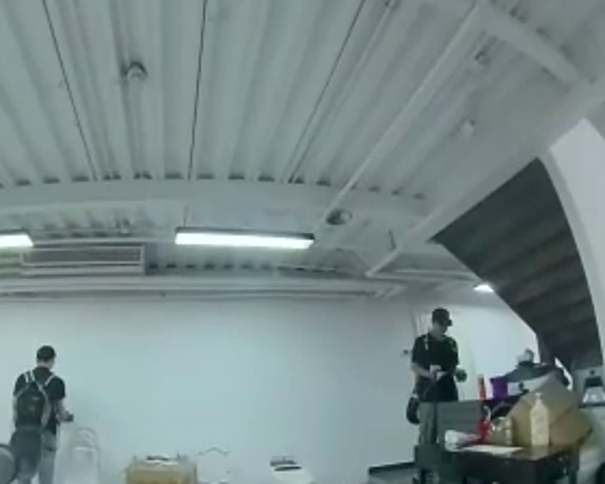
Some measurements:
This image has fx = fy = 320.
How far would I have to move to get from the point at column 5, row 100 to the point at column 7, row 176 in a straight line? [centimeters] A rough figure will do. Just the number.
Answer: 73
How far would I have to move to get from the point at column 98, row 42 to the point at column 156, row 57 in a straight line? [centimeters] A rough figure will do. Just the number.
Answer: 31
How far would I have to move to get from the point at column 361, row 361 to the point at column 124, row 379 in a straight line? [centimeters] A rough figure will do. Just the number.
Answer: 297
